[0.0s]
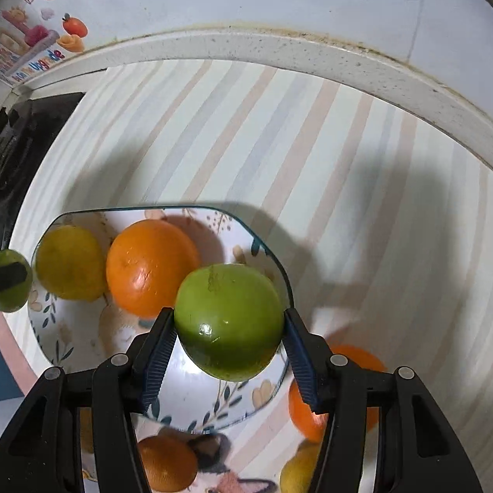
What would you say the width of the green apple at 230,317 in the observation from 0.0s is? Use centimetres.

4.8 centimeters

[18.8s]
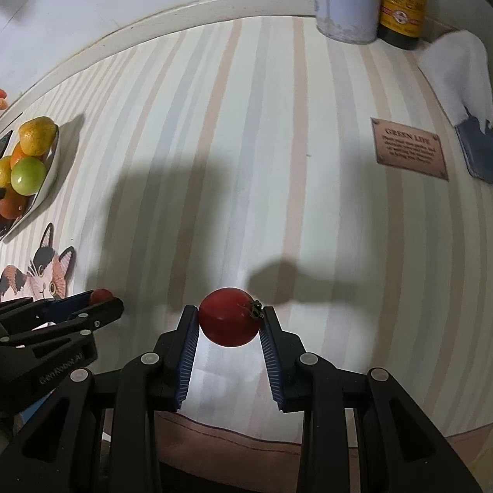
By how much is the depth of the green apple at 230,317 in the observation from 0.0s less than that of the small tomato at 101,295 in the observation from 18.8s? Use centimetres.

9.5 centimeters

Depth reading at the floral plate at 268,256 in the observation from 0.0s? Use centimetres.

13.6 centimeters

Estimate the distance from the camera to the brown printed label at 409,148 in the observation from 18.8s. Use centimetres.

14.7 centimeters

